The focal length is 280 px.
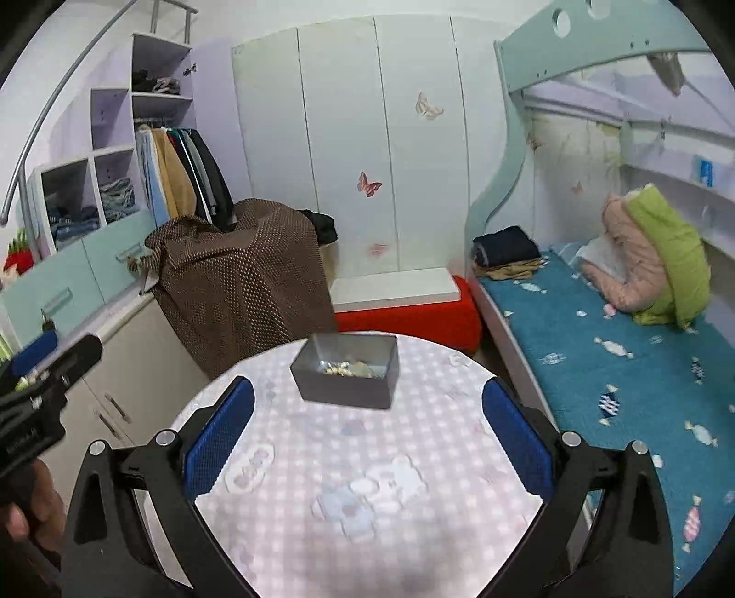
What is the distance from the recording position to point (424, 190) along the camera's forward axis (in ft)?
4.443

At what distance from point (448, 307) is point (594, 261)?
782 millimetres

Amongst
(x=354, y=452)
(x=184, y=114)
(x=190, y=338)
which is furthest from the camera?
(x=184, y=114)

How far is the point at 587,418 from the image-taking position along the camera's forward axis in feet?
1.746

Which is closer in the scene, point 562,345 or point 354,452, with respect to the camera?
point 354,452

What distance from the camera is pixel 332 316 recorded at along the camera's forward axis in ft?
4.196

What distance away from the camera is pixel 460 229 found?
1.437 m

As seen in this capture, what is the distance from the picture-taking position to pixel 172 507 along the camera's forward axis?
0.130ft

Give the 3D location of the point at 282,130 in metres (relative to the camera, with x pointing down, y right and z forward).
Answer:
(-0.864, -0.431, 1.221)

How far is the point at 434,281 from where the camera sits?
140.1 centimetres

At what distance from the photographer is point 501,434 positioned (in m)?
0.088

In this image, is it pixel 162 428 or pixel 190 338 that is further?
pixel 190 338

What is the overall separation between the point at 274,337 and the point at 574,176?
1.729 metres

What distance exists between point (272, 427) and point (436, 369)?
27.4 cm

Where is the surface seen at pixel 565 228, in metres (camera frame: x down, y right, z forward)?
(-0.419, 1.172, 1.345)

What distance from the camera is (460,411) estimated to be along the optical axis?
360 millimetres

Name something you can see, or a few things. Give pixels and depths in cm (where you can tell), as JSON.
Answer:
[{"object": "round table", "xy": [368, 469], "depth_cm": 30.3}, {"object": "grey metal box", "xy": [347, 375]}, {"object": "bed", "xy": [597, 350], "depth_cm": 72.3}]

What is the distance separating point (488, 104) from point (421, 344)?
132.4 centimetres
